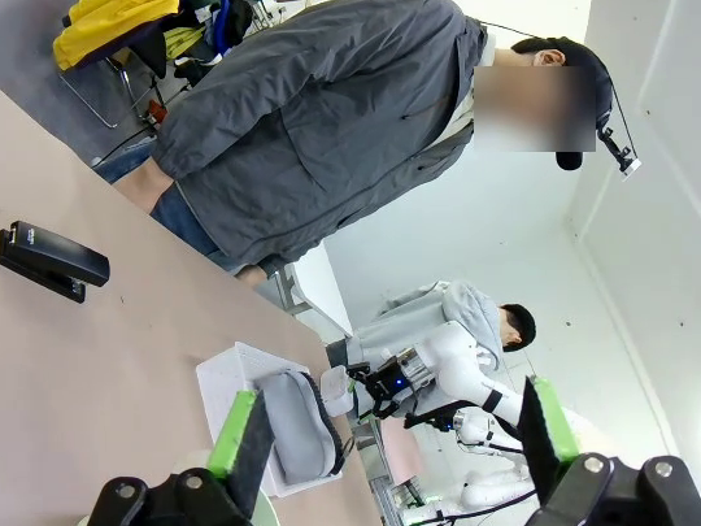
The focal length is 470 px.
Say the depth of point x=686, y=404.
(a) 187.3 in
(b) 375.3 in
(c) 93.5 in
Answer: c
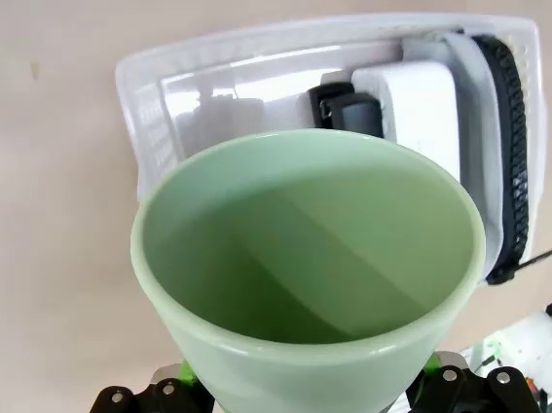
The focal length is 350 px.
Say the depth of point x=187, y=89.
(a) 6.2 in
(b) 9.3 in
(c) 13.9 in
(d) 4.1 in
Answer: b
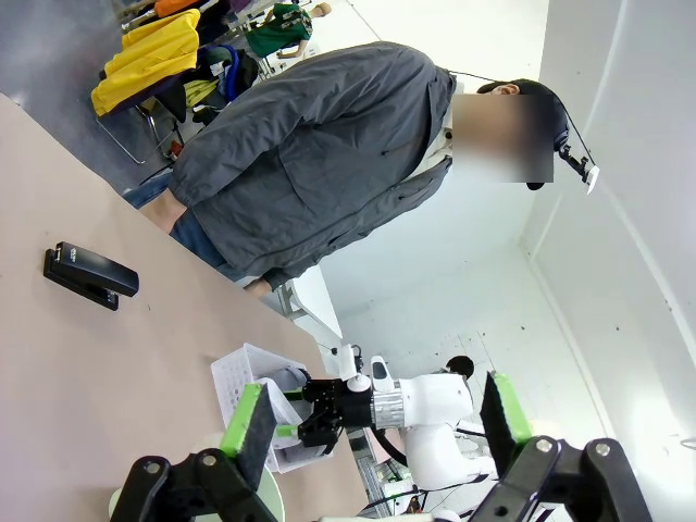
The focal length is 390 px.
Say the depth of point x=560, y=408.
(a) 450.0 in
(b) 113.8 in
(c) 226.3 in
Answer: b
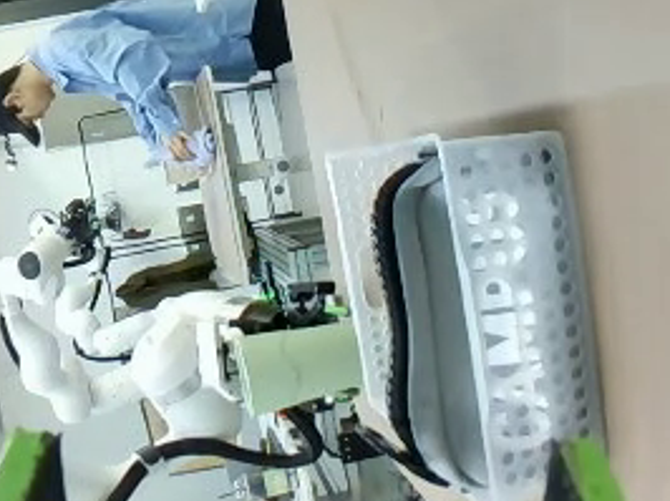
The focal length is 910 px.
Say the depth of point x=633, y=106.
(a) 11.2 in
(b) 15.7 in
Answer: b
